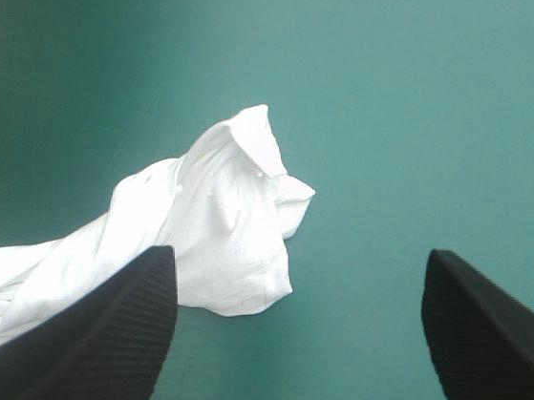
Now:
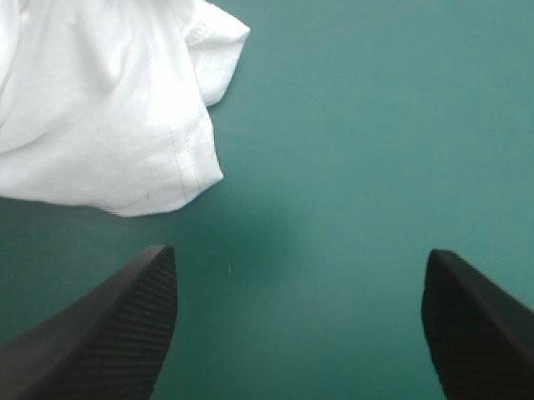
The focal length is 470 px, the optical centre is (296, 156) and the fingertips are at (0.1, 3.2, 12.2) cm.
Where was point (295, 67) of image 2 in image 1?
[344, 212]
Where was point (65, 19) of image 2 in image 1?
[206, 193]
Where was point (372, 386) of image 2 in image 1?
out of view
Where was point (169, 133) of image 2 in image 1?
[260, 261]
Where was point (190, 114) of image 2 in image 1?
[274, 249]
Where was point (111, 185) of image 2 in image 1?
[219, 294]
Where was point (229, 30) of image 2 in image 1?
[302, 193]
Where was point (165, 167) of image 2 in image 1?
[255, 283]
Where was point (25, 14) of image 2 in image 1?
[179, 187]
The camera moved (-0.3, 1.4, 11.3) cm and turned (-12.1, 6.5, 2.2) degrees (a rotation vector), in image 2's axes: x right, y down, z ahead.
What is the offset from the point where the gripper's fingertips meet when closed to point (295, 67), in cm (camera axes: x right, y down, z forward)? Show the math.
Same point in image 1: (344, 212)
Lens distortion: small
Corrected for the turn = (344, 212) rotated by (12.1, -6.5, -2.2) degrees = (290, 111)
Shift in y = 111 − 67 = 44 px
Pixels from centre = 111 − 156 = -45 px
Depth = (focal length × move down − pixels from centre × move ahead) ÷ shift = (470 × 1.4 − (-45) × 11.3) ÷ 44 = (658 − (-508.5)) ÷ 44 = 1166.5 ÷ 44 = 26.5 cm
Right of the camera = (x − centre x) × depth ÷ focal length = (295 − 296) × 26.5 ÷ 470 = -0.1 cm
Down from the camera = (y − centre y) × depth ÷ focal length = (67 − 156) × 26.5 ÷ 470 = -5.0 cm
Offset = (right, down, depth) − fingertips = (-0.1, -5.0, 26.5) − (0.1, 3.2, 12.2) = (-0.2, -8.2, 14.3) cm
Is that point where the fingertips would close? no
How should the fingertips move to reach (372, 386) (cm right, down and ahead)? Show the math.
Same point in image 1: out of view, so can't triangulate
Depth by eye ≈ 25.2 cm
Right of the camera ≈ 4.0 cm
Down from the camera ≈ 12.2 cm
Offset = (right, down, depth) − fingertips = (4.0, 12.2, 25.2) − (0.1, 3.2, 12.2) = (3.9, 9.0, 13.0) cm
Is that point where the fingertips would close? no
